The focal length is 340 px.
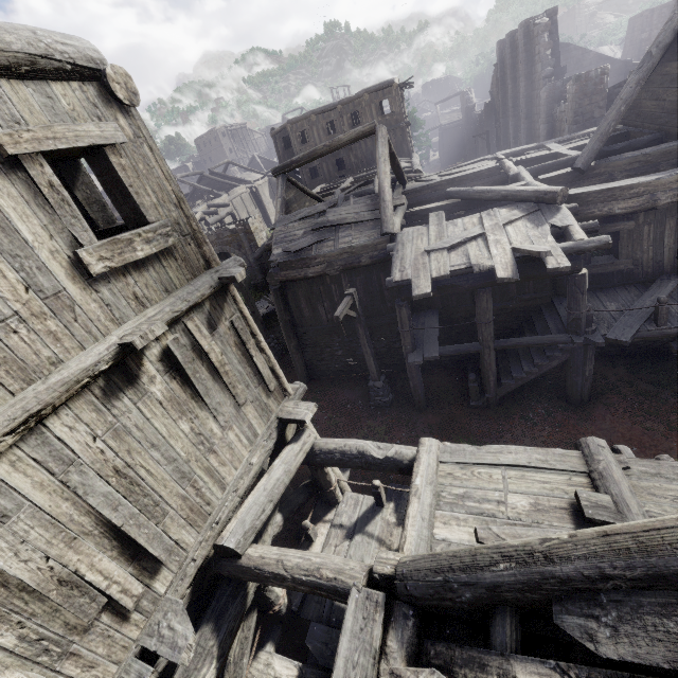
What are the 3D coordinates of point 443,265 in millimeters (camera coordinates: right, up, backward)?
(2790, 1968, -9062)

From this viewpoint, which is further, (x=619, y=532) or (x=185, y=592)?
(x=185, y=592)

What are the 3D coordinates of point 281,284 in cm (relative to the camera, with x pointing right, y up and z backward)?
(-226, 214, -1327)

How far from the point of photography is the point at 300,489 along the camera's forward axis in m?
7.12

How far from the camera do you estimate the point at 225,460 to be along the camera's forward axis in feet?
16.8

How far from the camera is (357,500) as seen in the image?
26.2 feet

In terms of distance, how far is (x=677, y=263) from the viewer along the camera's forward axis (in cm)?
980

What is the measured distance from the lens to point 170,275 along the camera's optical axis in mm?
4594

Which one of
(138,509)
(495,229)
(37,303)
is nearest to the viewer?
(37,303)

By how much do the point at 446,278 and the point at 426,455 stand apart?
5.19 meters

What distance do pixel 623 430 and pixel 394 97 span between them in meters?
26.5

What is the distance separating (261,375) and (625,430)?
32.9ft

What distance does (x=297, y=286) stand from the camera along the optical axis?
1313 cm

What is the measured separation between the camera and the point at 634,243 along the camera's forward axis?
32.3 ft

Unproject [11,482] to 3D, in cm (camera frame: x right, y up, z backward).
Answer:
(-284, -124, -293)

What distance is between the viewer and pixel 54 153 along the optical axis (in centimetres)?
355

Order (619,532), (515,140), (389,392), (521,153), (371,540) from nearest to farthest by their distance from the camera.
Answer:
1. (619,532)
2. (371,540)
3. (389,392)
4. (521,153)
5. (515,140)

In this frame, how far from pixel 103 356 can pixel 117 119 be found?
9.44ft

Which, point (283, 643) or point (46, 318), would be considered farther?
point (283, 643)

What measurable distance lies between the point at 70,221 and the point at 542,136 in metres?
26.8

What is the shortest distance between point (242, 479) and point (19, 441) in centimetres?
295

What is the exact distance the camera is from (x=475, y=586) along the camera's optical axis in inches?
112

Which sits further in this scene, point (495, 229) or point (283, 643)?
point (495, 229)
